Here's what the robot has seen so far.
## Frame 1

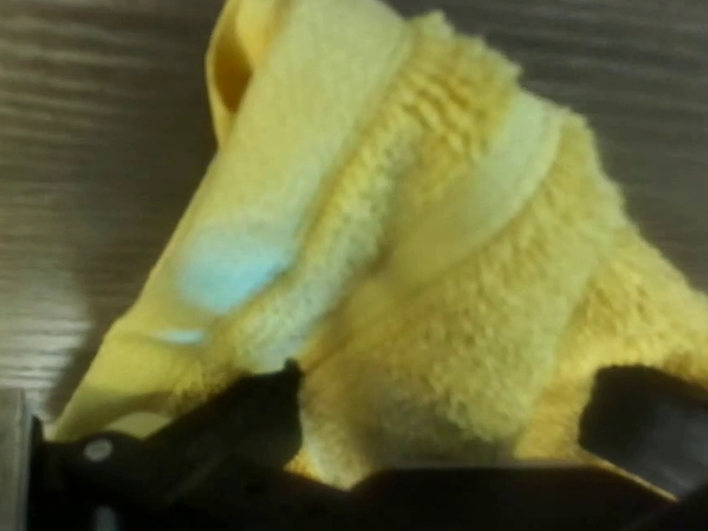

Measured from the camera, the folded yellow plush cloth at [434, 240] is 114 millimetres away.
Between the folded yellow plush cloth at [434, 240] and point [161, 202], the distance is 53 millimetres.
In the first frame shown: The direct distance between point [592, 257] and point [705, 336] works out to 30 millimetres.
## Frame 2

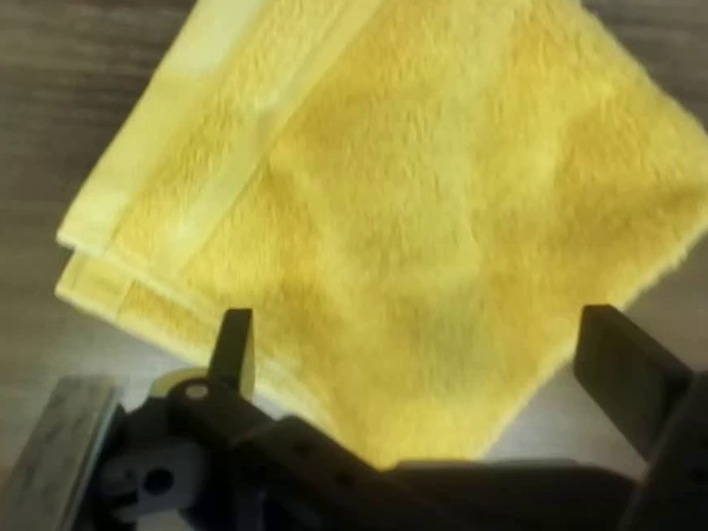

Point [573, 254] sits 203 millimetres from the camera.
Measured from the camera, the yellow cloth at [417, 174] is 193 millimetres away.
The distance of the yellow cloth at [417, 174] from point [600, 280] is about 70 millimetres.
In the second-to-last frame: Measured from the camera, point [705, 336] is 125 millimetres away.
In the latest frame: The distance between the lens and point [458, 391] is 216 millimetres.
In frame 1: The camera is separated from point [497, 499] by 85 millimetres.
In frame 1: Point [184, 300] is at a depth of 115 millimetres.
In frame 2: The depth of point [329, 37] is 174 millimetres.
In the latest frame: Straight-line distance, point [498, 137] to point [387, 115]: 36 millimetres.
